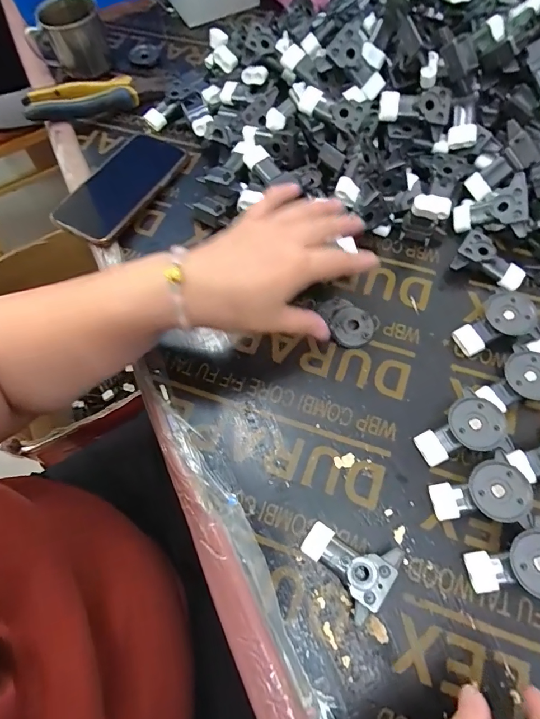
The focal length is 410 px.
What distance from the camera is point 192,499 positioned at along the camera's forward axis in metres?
0.325

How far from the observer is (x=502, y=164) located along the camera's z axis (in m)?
0.408

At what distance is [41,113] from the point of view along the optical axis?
50.8cm

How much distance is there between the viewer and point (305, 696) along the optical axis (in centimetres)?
27.3

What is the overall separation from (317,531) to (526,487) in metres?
0.158

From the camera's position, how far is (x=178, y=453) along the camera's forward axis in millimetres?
349

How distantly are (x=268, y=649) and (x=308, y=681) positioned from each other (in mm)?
35

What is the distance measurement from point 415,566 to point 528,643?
0.285 ft

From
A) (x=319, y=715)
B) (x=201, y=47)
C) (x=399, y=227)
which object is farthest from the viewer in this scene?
(x=201, y=47)

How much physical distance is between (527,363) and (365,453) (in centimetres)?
15.5

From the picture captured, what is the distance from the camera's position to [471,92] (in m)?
0.413

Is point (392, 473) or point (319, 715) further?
point (392, 473)

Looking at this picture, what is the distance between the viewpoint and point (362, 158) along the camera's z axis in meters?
0.410

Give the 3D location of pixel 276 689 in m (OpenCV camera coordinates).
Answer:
(0.004, 0.222, 0.267)

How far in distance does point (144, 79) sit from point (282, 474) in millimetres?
539

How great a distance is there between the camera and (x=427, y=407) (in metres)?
0.359

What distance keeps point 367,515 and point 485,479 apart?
93 mm

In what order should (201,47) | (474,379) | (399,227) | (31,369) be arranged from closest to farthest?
(31,369)
(474,379)
(399,227)
(201,47)

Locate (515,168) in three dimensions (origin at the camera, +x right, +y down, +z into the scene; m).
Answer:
(0.241, -0.187, 0.408)

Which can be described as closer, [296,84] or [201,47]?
[296,84]

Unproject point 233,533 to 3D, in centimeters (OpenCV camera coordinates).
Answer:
(-2.9, 13.8, 31.9)

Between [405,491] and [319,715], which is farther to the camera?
[405,491]

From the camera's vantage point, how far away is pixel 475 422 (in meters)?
0.325
